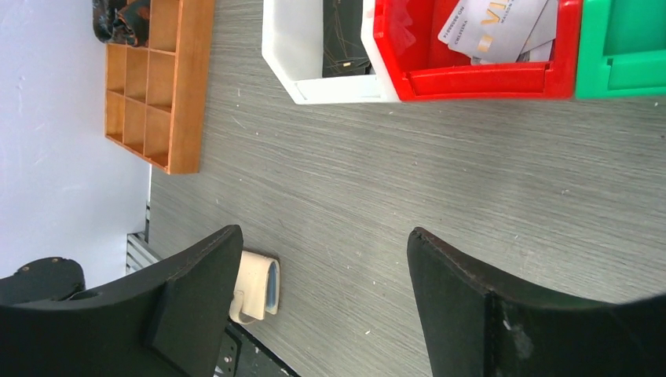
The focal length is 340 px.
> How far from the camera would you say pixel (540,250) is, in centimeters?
Approximately 25.6cm.
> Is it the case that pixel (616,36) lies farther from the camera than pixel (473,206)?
No.
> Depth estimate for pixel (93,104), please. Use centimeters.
Approximately 62.1cm.
